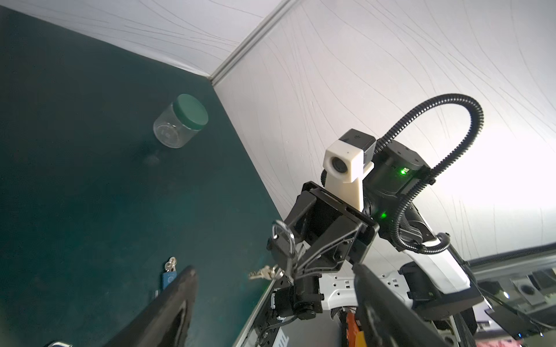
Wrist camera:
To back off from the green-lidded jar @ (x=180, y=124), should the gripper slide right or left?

right

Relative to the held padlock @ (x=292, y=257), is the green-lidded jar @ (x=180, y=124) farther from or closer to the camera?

farther

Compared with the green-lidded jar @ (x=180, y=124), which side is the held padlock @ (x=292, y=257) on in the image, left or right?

right

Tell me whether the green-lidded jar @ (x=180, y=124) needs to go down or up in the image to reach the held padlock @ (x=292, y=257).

down

